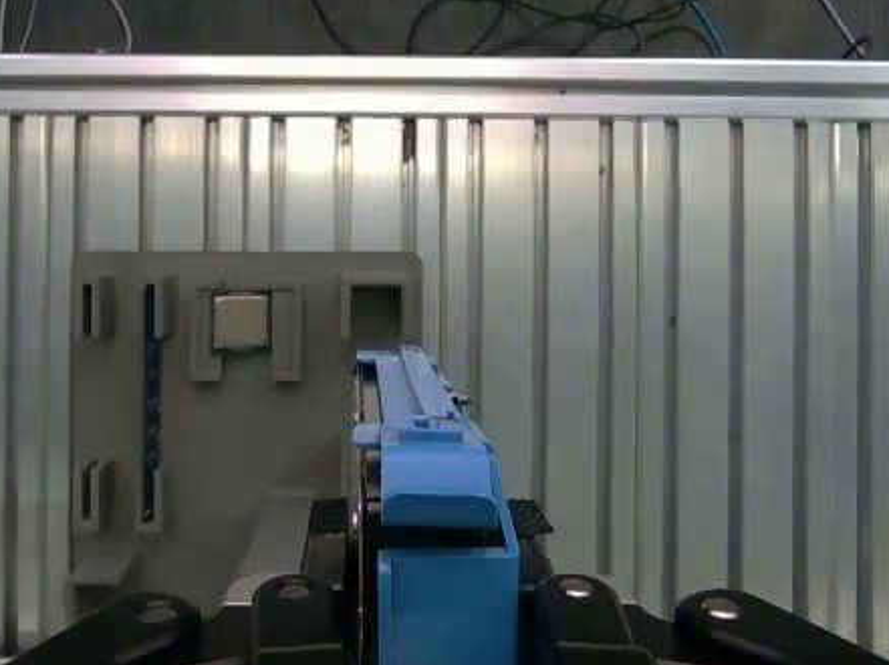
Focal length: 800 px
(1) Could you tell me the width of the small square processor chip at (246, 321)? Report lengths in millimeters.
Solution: 33mm
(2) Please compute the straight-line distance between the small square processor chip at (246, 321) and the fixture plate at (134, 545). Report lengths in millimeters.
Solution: 151mm
